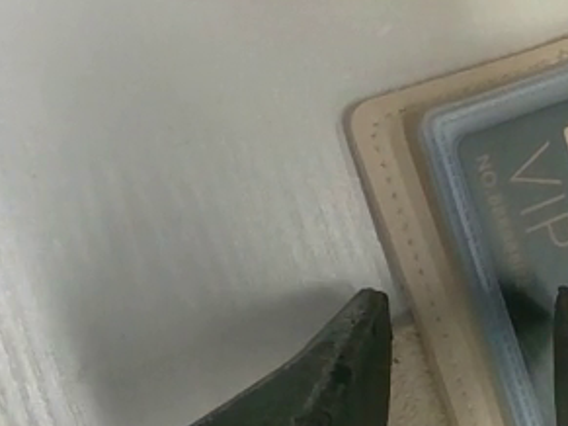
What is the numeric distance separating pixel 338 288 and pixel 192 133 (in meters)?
0.036

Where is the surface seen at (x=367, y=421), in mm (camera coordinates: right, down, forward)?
(11, 27, 112)

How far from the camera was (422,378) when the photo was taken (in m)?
0.154

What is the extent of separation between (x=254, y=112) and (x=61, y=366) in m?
0.051

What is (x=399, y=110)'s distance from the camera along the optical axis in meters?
0.153

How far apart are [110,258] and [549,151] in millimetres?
78

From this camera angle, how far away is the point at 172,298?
0.147m

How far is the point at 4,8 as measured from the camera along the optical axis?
0.142 m

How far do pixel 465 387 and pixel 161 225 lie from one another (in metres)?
0.062

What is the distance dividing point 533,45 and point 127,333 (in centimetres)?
9.0

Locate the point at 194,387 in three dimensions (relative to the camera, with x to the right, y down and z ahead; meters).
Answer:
(-0.014, 0.029, 0.148)

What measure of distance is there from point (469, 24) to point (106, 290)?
0.079 m

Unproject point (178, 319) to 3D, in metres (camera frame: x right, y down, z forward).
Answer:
(-0.016, 0.018, 0.147)

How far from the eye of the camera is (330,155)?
0.496 feet

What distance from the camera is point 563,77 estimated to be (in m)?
0.153

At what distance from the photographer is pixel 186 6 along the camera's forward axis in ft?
0.481

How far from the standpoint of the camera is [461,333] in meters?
0.156

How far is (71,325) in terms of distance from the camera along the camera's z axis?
0.145m
